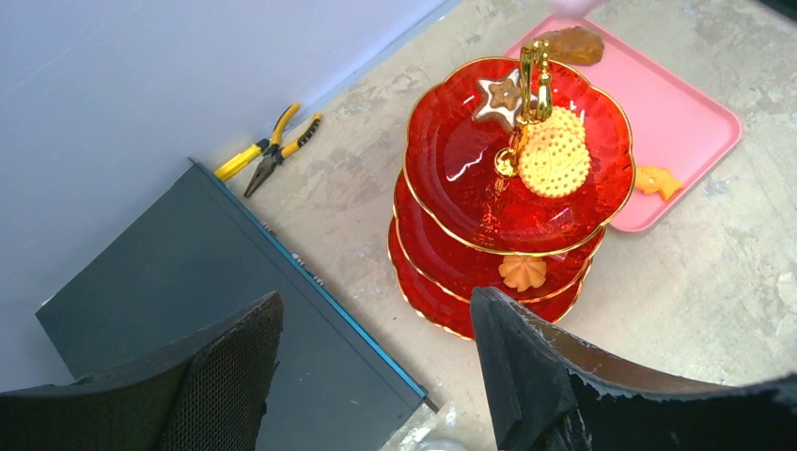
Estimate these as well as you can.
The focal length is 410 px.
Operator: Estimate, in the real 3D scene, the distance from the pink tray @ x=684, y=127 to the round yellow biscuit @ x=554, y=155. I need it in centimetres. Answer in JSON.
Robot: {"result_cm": 36.6}
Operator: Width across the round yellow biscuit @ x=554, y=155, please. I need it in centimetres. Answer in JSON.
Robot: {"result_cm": 4.7}
